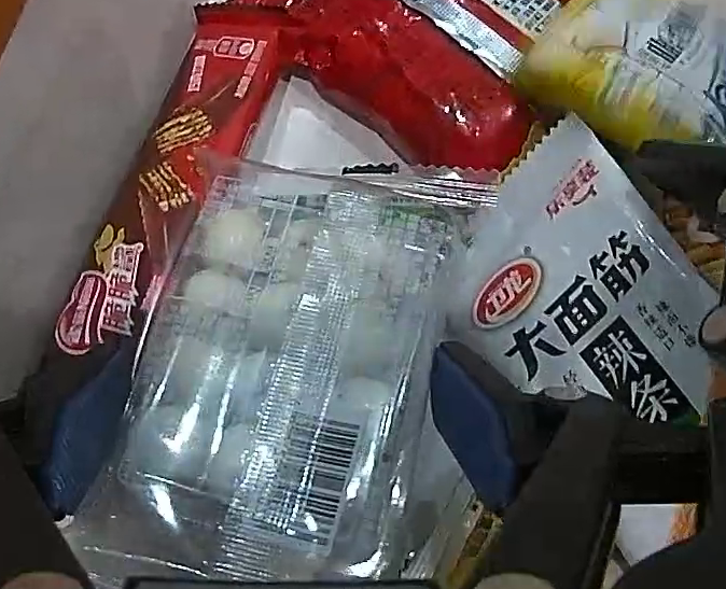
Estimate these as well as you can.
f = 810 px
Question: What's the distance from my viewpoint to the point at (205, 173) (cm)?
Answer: About 18.9 cm

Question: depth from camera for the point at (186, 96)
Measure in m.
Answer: About 0.205 m

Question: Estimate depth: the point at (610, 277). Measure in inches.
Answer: About 7.4 in

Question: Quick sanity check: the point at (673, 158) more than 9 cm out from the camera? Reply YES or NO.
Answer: YES

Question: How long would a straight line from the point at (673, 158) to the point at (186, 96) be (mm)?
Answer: About 124 mm

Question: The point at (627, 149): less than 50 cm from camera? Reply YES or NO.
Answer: YES

